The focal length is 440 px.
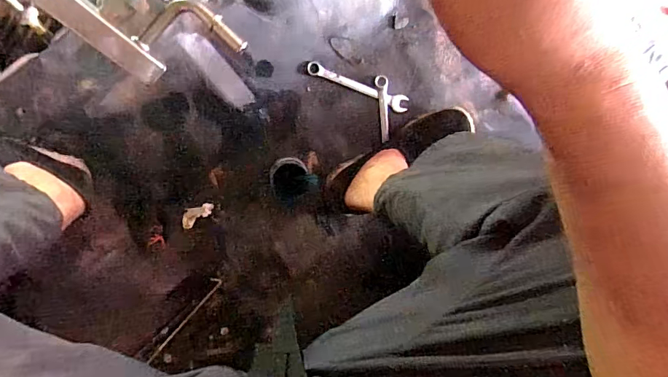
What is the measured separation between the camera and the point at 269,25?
2.054 feet

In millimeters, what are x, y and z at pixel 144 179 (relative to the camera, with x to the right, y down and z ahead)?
(-286, -14, 643)

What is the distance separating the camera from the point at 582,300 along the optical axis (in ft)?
0.763

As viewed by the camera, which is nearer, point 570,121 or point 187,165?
point 570,121

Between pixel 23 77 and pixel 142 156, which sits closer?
pixel 23 77

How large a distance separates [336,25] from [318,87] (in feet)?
0.328

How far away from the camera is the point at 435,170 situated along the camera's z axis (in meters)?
0.499

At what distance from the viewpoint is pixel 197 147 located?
2.163ft

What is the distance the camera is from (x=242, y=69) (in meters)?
0.641

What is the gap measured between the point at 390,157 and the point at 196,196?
312 millimetres

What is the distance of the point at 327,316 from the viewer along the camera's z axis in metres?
0.732

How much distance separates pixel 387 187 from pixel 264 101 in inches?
9.84

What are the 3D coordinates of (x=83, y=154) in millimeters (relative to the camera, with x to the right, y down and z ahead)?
(-347, -46, 583)

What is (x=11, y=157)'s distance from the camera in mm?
496

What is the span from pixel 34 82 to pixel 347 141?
0.443 meters

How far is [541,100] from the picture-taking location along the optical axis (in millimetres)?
178

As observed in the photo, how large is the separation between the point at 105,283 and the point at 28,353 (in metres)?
0.395

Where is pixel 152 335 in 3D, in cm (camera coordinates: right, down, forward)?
(-29.4, 23.7, 70.6)

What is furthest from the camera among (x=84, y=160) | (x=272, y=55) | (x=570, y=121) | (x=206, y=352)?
(x=206, y=352)

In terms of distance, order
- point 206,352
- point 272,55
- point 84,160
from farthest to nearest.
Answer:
point 206,352 → point 272,55 → point 84,160

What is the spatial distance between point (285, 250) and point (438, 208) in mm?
354

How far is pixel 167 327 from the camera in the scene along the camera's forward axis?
27.95 inches

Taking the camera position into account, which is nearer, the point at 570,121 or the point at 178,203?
the point at 570,121
